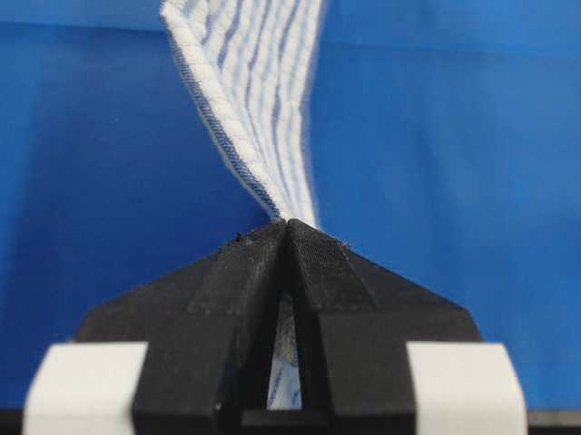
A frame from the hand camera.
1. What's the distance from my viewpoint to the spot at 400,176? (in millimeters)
It's roughly 365 millimeters from the lens.
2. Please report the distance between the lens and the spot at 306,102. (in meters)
0.384 meters or so.
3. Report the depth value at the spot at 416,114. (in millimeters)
Depth: 390 millimeters.
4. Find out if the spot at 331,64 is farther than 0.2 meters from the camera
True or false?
True.
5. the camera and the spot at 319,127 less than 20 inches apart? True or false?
True.
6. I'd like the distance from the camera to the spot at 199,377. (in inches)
I'd say 3.0 inches.
